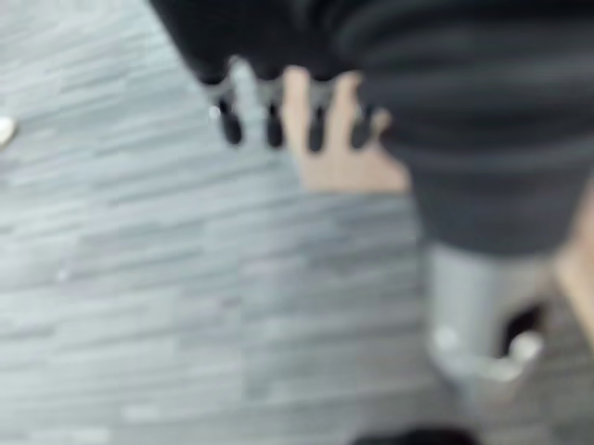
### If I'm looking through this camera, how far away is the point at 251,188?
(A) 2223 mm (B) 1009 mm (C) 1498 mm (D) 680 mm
(D) 680 mm

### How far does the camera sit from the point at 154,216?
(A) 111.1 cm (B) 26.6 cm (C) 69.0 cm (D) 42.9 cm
(C) 69.0 cm

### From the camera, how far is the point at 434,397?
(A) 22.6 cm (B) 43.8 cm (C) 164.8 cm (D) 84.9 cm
(B) 43.8 cm

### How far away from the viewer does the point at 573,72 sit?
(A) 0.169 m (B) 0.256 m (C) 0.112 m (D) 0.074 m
(D) 0.074 m

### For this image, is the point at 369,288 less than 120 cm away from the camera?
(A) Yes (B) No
(A) Yes

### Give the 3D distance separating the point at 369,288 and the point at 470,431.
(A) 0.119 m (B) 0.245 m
(B) 0.245 m

